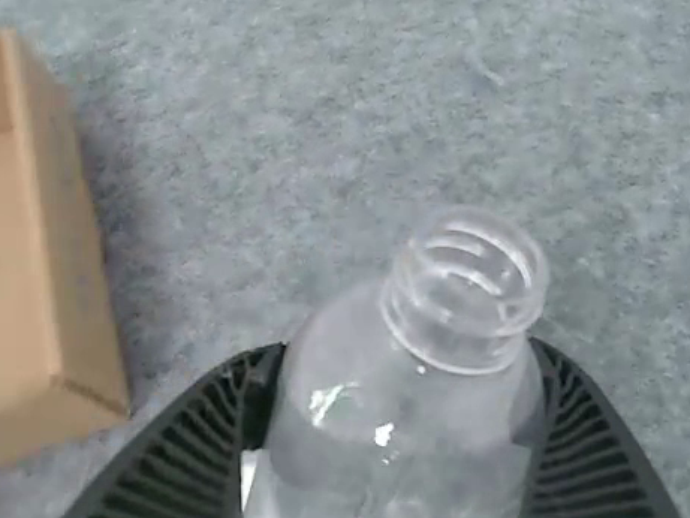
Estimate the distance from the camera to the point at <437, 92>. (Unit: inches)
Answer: 12.4 inches or so.
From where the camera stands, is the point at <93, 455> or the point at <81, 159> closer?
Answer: The point at <93, 455> is closer.
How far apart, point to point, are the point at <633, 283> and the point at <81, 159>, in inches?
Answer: roughly 9.9 inches
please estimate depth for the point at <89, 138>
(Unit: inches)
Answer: The depth is 13.1 inches.
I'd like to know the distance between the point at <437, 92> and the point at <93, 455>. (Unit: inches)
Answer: roughly 8.4 inches
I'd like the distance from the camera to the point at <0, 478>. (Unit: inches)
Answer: Maybe 10.5 inches.
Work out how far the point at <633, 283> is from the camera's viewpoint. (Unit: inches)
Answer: 10.3 inches.
